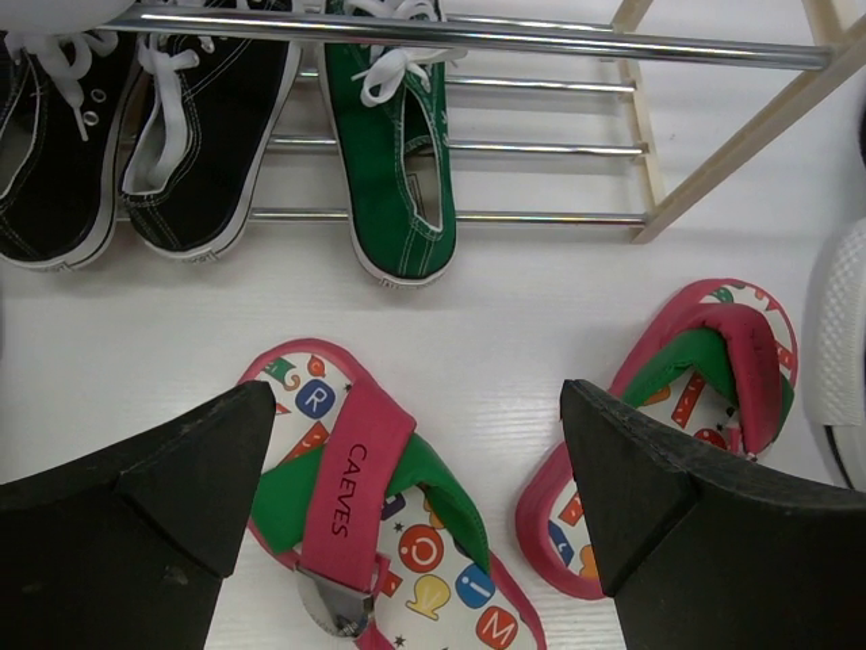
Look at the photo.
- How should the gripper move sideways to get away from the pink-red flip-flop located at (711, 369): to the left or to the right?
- Left.
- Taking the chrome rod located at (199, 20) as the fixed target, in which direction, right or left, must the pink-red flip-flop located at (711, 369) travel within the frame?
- Left.
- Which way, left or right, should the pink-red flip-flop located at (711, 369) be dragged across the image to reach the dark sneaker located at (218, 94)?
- Left.
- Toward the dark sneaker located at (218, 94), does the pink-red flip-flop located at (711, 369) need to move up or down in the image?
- Up.
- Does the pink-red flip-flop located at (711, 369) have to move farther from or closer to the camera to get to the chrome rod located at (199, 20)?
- Closer.
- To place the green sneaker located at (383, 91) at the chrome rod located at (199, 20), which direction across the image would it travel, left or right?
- Left.
